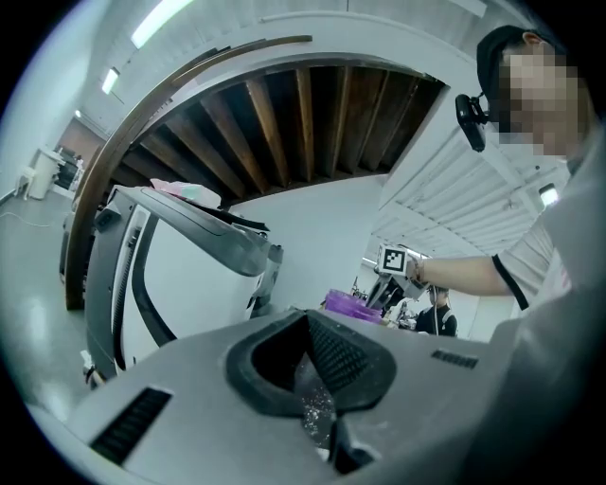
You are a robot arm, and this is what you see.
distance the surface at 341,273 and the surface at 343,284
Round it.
12 centimetres
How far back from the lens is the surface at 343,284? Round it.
145 centimetres
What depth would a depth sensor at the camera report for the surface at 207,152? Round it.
92 centimetres
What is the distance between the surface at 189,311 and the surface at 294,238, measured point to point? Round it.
130 centimetres
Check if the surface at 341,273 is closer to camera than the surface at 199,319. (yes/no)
no
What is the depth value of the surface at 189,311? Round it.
28 centimetres
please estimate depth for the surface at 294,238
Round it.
155 centimetres
